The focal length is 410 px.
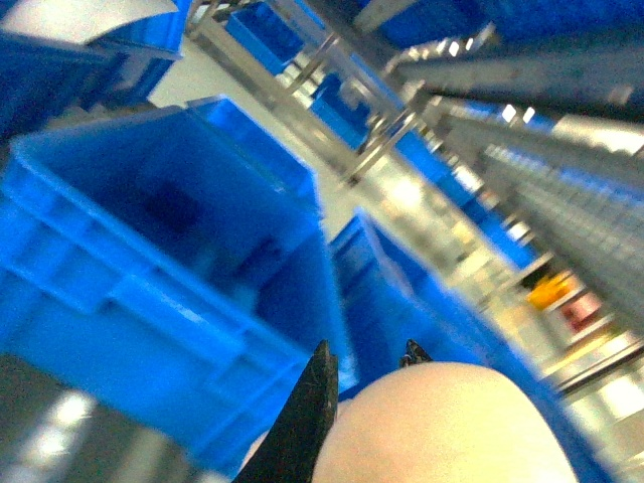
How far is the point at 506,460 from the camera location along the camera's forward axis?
72mm

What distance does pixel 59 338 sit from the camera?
0.325 metres

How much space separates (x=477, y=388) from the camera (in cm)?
8.5

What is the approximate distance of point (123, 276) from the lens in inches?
11.70

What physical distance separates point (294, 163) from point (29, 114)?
2.031 ft

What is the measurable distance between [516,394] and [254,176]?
657 mm

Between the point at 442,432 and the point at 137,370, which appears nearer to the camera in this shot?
the point at 442,432

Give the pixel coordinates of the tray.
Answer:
[395,320]

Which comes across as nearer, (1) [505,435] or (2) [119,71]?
(1) [505,435]

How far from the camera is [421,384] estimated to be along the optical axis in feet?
0.282

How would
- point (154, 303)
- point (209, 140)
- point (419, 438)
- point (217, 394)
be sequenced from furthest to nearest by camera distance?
point (209, 140) > point (217, 394) > point (154, 303) > point (419, 438)

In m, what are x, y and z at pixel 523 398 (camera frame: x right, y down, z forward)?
(0.041, 0.031, 0.086)

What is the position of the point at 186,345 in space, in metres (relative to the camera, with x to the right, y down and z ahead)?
(-0.110, 0.071, 0.309)

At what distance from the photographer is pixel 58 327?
320 millimetres

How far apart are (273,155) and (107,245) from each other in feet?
2.649

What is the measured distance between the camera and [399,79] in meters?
0.964

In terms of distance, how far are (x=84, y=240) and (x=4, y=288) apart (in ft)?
0.257

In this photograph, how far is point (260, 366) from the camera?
1.117 ft
